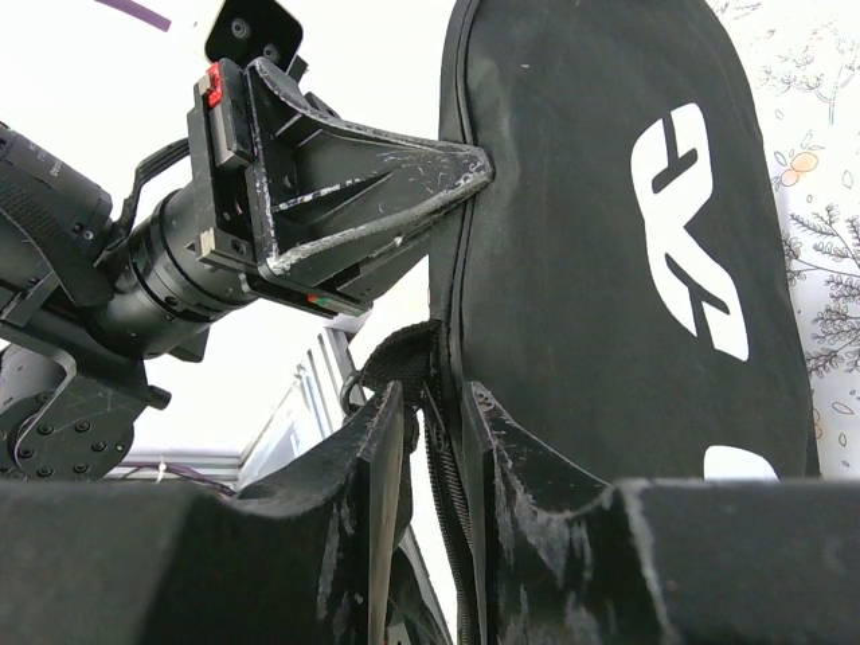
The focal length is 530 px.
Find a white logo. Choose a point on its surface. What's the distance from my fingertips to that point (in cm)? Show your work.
Where the fingertips would meet: at (429, 396), depth ≈ 14.9 cm
White logo: at (669, 160), depth ≈ 20.7 cm
Ahead = object depth - fingertip depth = 20.7 - 14.9 = 5.8 cm
Right of the fingertips ≈ 9.5 cm
Down from the fingertips ≈ -8.6 cm
Straight-line distance = sqrt(ahead^2 + right^2 + down^2) = sqrt(5.8^2 + 9.5^2 + (-8.6)^2) = 14.1 cm
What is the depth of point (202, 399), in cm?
67.2
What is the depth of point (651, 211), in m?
0.196
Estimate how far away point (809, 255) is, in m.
0.274
